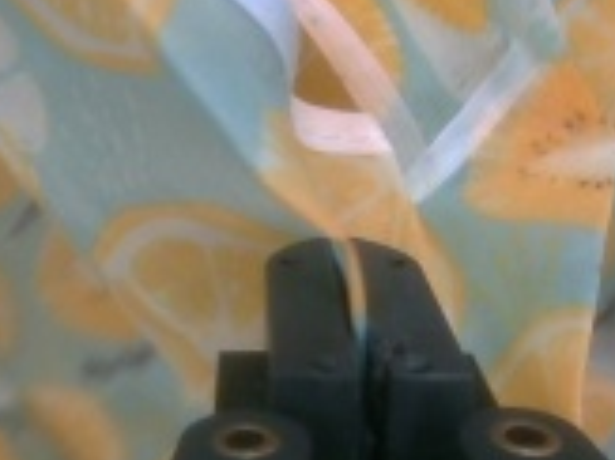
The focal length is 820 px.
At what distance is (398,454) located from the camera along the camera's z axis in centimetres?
7.7

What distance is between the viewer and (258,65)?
4.65 inches

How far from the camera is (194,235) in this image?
123 mm

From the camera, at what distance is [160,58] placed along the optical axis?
11.3 cm

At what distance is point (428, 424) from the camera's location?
7.7 cm

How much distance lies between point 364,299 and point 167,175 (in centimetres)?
4.3

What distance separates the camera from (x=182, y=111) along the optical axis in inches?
4.53

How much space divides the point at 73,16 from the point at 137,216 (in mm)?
31

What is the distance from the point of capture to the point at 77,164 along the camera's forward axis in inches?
5.01

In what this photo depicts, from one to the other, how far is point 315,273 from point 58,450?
144mm

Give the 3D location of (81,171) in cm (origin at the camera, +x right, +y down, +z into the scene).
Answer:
(-3.6, -0.9, 12.7)

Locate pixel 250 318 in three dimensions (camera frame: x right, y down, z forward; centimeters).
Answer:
(-0.9, 1.4, 12.6)

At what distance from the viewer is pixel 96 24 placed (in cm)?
11.7

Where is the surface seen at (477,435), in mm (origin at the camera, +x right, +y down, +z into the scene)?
(14, 17, 70)

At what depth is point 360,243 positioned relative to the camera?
4.27 inches
